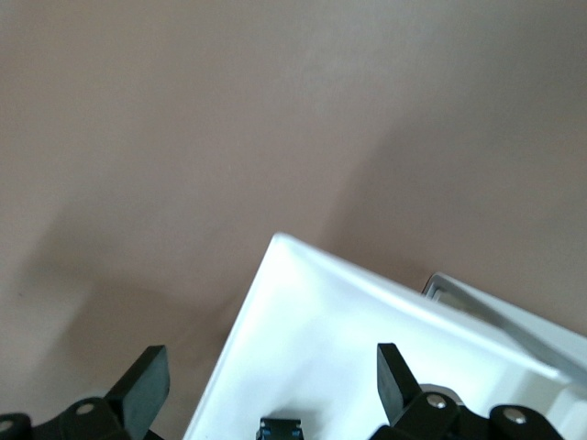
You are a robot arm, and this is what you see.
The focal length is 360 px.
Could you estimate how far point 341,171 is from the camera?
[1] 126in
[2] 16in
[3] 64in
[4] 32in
[2] 16in
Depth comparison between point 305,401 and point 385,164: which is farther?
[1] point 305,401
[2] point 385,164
[2] point 385,164
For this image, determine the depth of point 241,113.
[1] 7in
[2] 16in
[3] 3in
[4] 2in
[2] 16in
